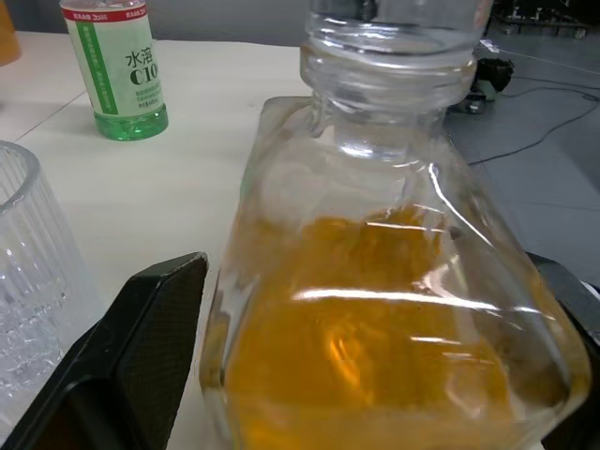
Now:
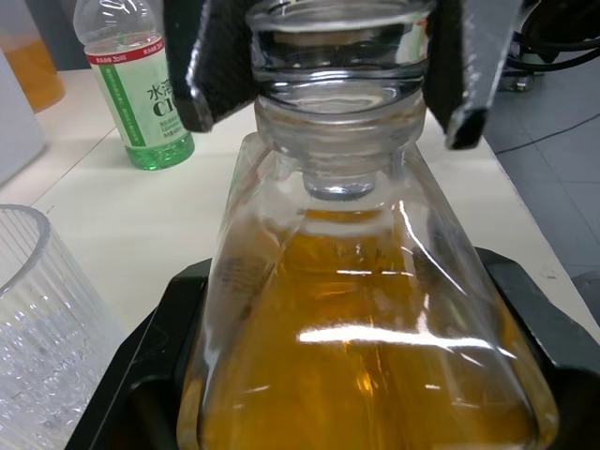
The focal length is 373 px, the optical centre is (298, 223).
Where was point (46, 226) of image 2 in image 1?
[34, 165]
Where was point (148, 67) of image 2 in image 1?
[129, 32]
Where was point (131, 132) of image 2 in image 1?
[104, 98]
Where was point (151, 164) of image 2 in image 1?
[120, 135]
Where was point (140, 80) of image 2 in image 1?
[119, 43]
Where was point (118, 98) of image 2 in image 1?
[93, 61]
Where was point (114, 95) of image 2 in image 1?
[89, 56]
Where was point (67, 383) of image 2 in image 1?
[43, 332]
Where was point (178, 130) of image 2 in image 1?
[154, 102]
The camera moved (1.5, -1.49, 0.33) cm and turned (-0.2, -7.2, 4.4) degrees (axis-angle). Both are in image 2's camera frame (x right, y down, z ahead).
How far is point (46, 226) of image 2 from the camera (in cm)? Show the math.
Match in image 1: (34, 165)
Lens distortion: small
Corrected for the turn = (34, 165) rotated by (0.2, 7.2, -4.4) degrees = (95, 185)
Disparity in x = 95 − 46 = 49 px
Pixels from centre = 95 − 298 = -203 px
Depth = (focal length × move right − pixels from centre × move ahead) ÷ disparity = (373 × 1.5 − (-203) × 0.33) ÷ 49 = (559.5 − (-66.99)) ÷ 49 = 626.49 ÷ 49 = 12.8 cm
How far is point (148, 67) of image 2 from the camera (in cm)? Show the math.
Match in image 1: (129, 32)
Lens distortion: small
Corrected for the turn = (129, 32) rotated by (0.2, 7.2, -4.4) degrees = (169, 51)
Disparity in x = 169 − 148 = 21 px
Pixels from centre = 169 − 298 = -129 px
Depth = (focal length × move right − pixels from centre × move ahead) ÷ disparity = (373 × 1.5 − (-129) × 0.33) ÷ 21 = (559.5 − (-42.57)) ÷ 21 = 602.07 ÷ 21 = 28.7 cm
